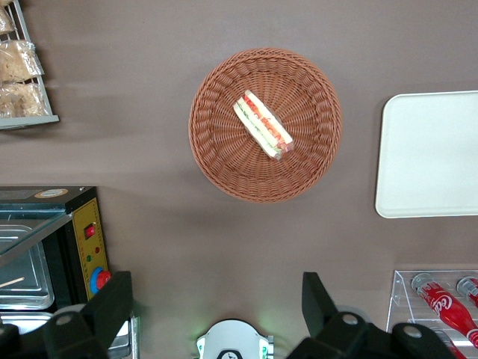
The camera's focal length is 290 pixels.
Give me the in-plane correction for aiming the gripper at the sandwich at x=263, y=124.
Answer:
5.3cm right / 9.6cm up
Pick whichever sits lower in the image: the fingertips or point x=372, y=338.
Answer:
point x=372, y=338
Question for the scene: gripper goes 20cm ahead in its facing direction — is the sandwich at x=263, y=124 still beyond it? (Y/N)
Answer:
Y
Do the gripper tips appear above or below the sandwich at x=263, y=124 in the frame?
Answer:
below
